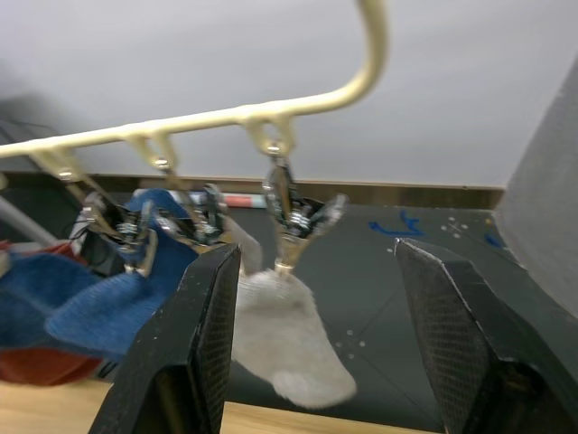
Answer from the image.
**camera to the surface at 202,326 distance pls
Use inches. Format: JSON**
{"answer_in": 2.6}

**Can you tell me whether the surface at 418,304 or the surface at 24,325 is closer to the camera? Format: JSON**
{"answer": "surface at 418,304"}

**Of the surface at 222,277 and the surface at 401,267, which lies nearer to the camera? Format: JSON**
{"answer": "surface at 222,277"}

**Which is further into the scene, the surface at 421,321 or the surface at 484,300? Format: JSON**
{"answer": "surface at 421,321"}

